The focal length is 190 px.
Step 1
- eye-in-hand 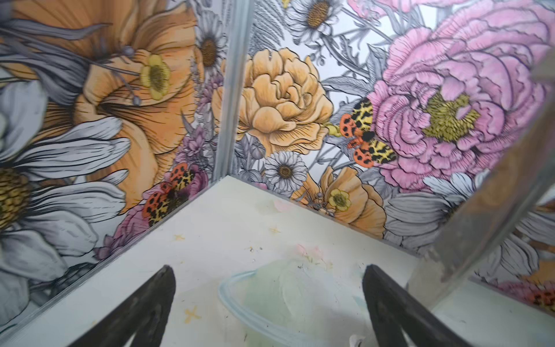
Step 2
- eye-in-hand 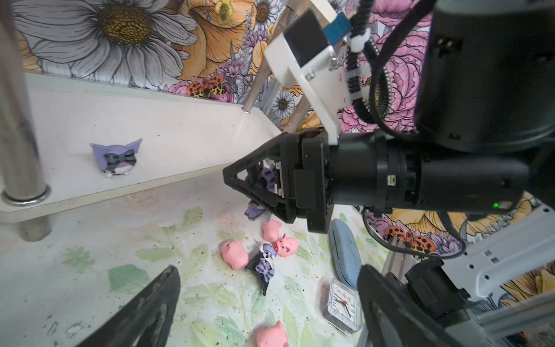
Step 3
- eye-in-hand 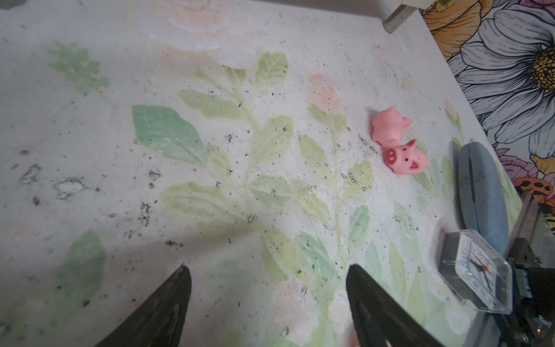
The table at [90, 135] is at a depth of 0.110 metres.
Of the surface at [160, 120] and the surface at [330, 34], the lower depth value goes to the surface at [160, 120].
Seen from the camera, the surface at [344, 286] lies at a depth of 0.156 metres.
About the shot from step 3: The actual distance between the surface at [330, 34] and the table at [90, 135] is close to 0.277 metres.
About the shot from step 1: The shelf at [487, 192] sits 0.135 metres from the camera.
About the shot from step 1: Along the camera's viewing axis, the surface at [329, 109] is 0.477 metres out.
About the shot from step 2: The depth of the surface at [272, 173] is 0.192 metres.
